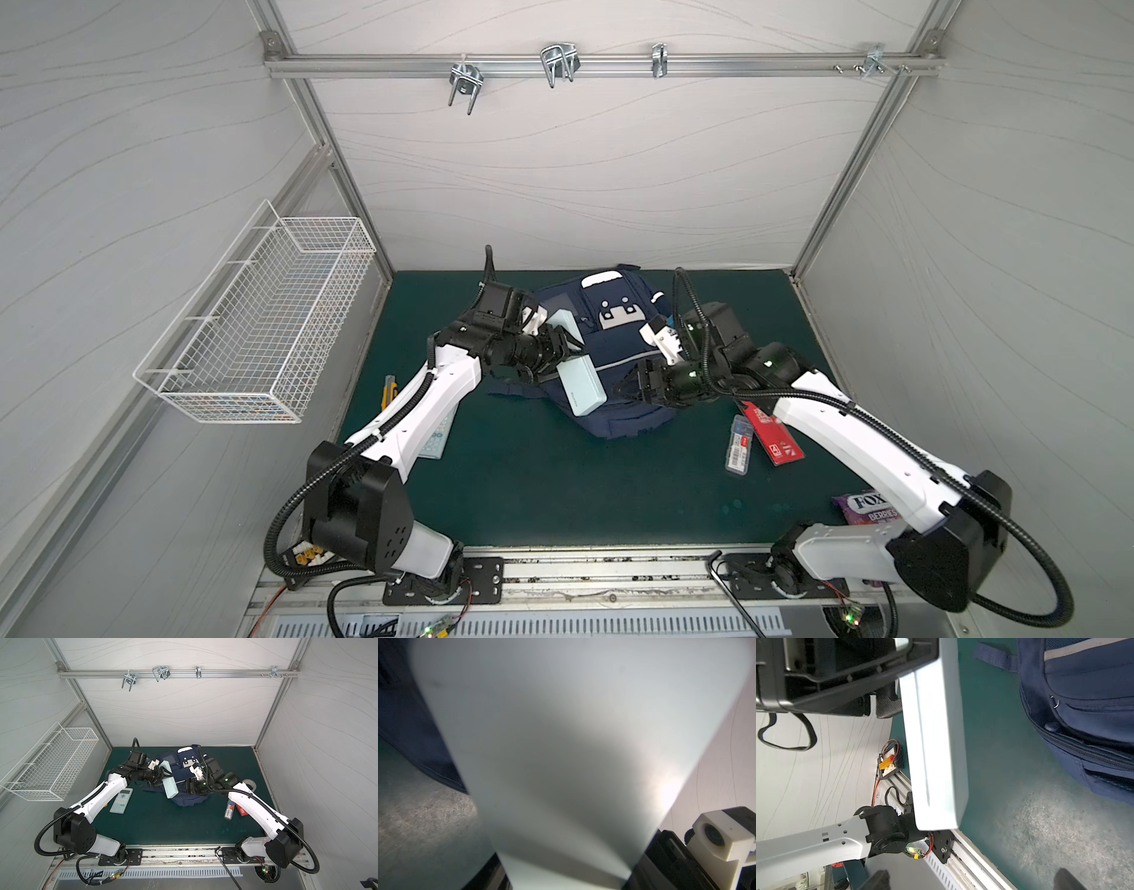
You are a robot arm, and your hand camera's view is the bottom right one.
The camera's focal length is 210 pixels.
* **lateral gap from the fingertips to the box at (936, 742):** Left: 2 centimetres.
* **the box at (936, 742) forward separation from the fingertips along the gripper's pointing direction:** 6 centimetres.
